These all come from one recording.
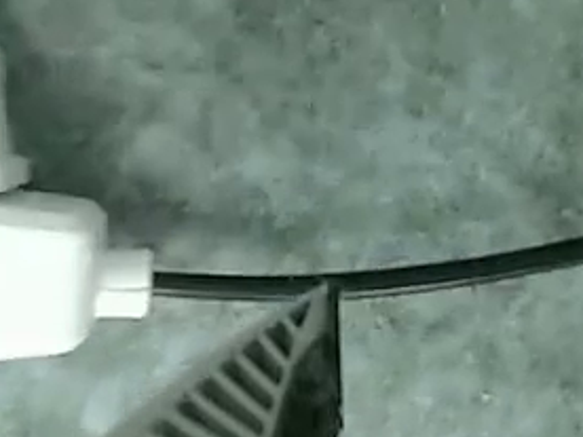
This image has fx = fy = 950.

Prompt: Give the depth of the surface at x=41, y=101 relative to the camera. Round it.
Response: 15cm

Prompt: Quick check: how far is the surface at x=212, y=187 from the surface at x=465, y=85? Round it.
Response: 4cm

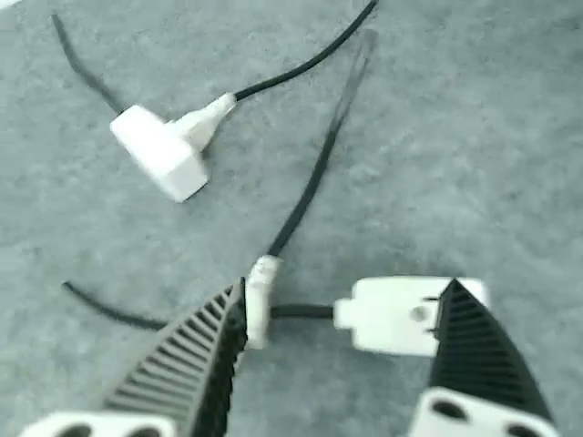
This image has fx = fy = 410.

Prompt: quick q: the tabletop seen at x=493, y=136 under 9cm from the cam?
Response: Nope

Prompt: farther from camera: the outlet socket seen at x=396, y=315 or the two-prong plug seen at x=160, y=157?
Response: The two-prong plug

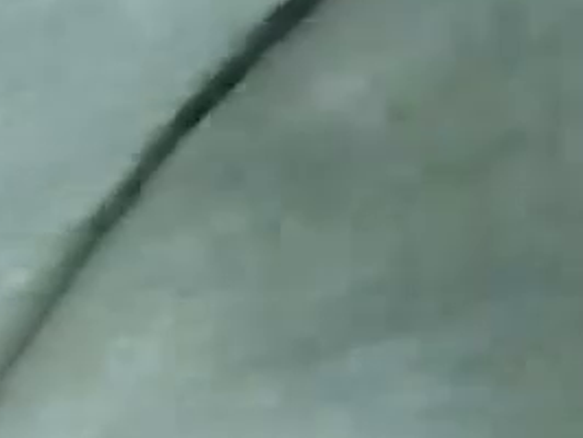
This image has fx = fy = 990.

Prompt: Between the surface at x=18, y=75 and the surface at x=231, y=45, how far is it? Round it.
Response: 3cm

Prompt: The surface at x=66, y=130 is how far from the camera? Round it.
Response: 15cm

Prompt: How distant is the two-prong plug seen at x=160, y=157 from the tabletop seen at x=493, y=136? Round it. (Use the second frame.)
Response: 17cm

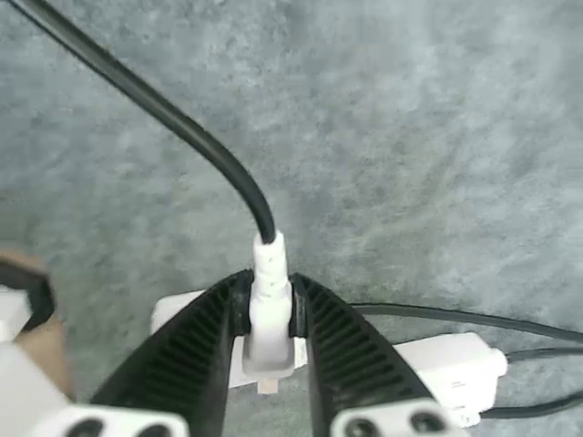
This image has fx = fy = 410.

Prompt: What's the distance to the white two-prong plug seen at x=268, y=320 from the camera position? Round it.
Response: 11cm

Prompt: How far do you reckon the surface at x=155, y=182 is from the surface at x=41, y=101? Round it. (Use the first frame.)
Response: 2cm

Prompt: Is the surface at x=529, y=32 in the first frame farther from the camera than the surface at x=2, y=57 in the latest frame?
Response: Yep

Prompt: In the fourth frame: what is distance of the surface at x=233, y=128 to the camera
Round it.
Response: 12cm

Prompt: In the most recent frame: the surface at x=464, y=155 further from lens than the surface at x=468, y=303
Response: Nope

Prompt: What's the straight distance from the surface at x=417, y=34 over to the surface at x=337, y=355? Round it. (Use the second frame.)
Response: 19cm

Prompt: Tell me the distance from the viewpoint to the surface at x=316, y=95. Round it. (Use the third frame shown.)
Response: 14cm

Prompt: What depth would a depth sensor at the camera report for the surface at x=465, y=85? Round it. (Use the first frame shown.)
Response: 14cm

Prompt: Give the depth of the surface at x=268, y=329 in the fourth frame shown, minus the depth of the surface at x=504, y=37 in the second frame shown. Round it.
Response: -12cm

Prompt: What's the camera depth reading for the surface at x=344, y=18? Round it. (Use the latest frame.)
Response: 11cm

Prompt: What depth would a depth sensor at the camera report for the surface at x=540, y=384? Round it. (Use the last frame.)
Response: 19cm

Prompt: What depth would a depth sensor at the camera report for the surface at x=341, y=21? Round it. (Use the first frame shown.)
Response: 14cm

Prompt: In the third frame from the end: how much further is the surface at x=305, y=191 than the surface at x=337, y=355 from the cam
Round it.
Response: 3cm

